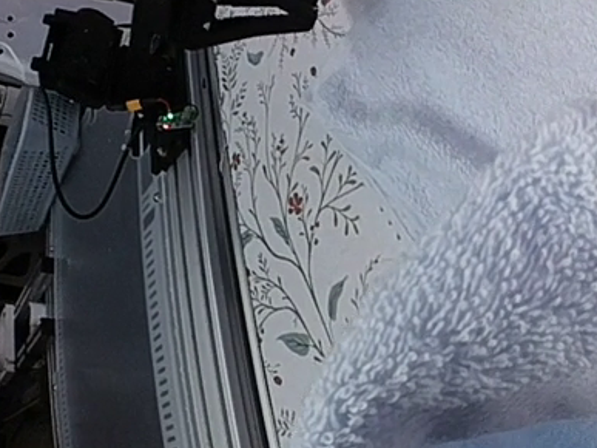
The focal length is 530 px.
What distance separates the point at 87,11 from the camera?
0.463 metres

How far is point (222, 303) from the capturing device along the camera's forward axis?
1.359 feet

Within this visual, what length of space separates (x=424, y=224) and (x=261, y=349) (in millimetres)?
160

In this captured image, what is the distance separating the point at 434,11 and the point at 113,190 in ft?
1.595

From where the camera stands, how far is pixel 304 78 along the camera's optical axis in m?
0.378

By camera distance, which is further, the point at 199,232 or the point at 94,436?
the point at 94,436

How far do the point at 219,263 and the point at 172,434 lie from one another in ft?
0.562

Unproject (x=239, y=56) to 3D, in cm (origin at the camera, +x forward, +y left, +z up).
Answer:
(45.5, 5.4, 15.0)

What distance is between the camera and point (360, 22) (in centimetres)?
33.4

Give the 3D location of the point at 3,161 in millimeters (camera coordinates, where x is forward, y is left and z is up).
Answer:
(1014, 639, 132)

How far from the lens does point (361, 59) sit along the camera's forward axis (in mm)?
327

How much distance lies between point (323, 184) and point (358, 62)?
0.083 metres

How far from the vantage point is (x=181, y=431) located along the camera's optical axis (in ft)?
1.433

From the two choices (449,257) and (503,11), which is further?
(503,11)

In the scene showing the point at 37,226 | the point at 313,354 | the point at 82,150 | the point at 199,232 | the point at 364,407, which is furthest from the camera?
the point at 37,226

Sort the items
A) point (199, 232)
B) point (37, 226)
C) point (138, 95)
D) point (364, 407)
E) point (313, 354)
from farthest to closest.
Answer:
point (37, 226)
point (138, 95)
point (199, 232)
point (313, 354)
point (364, 407)

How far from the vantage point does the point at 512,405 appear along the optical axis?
0.086 meters

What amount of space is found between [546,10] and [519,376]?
216mm

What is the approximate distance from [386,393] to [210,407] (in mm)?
364

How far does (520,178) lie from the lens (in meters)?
0.080

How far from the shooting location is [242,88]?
44.0 cm

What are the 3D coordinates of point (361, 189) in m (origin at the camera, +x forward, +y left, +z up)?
(0.315, -0.038, 0.021)

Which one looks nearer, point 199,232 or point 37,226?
point 199,232
